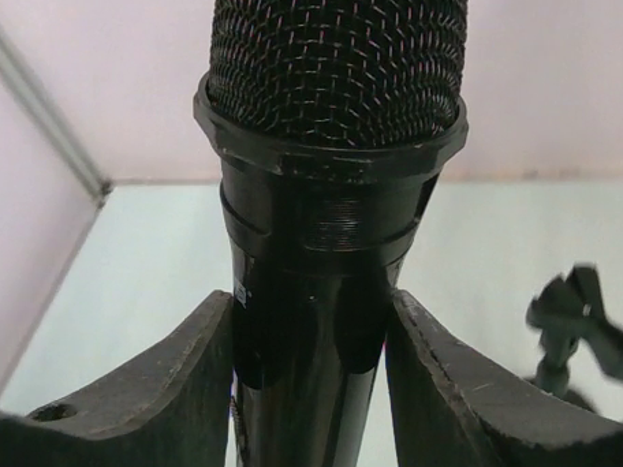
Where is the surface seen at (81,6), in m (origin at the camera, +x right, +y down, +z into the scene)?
(-0.278, -0.275, 0.709)

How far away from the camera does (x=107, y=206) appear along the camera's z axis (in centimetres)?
91.7

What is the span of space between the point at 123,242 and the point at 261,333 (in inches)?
30.49

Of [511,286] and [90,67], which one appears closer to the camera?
[511,286]

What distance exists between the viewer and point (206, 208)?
860mm

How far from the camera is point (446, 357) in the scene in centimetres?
9.9

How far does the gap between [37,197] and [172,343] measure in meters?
0.86

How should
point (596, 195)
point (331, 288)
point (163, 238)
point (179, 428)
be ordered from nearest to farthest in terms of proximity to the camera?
point (179, 428) < point (331, 288) < point (596, 195) < point (163, 238)

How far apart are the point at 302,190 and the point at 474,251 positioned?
63.1 centimetres

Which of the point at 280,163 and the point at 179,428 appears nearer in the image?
the point at 179,428

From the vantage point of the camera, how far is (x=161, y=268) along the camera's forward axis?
803mm

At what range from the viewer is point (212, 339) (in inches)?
4.30

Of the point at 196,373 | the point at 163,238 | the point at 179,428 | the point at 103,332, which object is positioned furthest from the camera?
the point at 163,238

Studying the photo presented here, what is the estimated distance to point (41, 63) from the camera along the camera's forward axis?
797mm

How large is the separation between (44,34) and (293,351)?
769 mm

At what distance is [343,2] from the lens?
0.292 feet

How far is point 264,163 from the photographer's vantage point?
0.323 feet

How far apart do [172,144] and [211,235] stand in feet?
0.51

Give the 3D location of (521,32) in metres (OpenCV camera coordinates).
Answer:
(0.221, -0.213, 0.619)

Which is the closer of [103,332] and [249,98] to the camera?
[249,98]

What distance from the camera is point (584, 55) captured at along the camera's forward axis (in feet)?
2.05

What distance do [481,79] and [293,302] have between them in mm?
619

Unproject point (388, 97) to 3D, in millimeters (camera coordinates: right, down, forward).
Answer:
(12, -22, 95)
